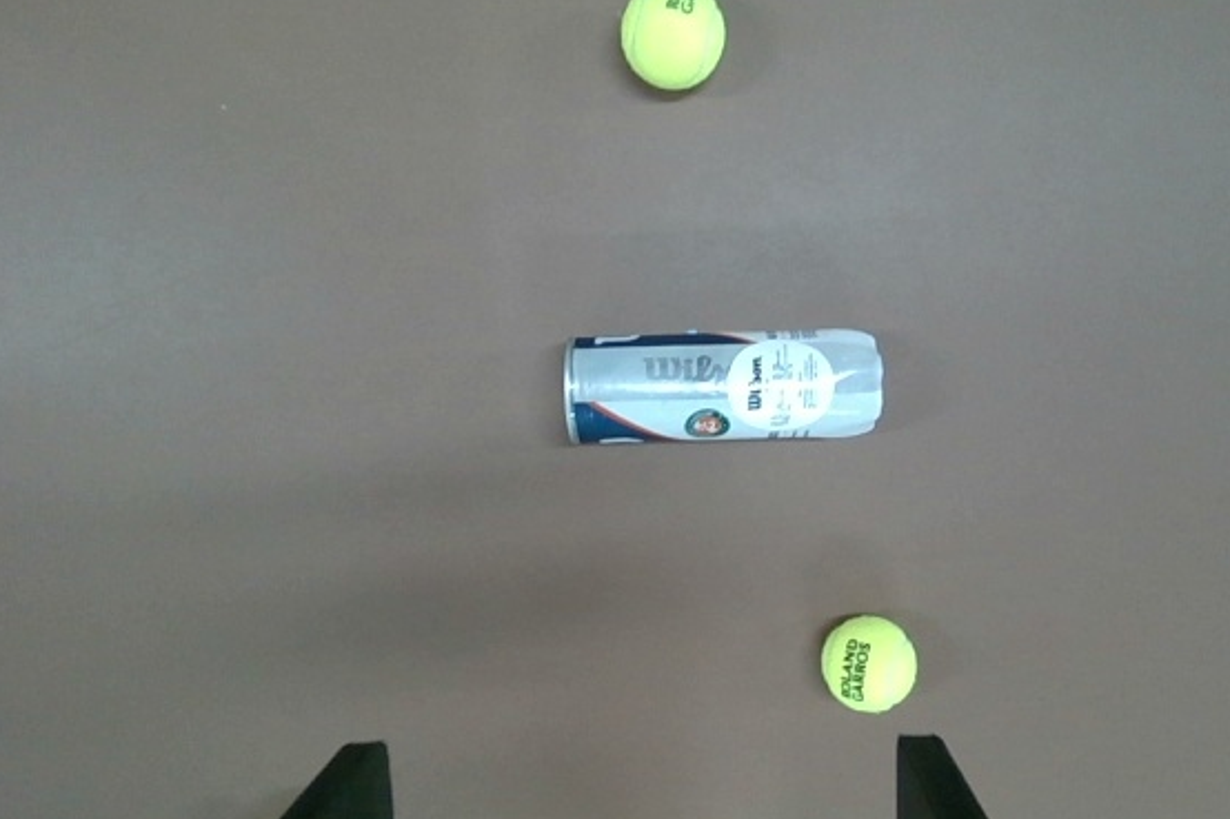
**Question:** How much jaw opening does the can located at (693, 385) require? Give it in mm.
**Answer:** Roughly 72 mm.

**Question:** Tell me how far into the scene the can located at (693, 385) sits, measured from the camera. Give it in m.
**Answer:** Depth: 0.565 m.

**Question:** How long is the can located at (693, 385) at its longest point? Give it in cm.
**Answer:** 20.8 cm.

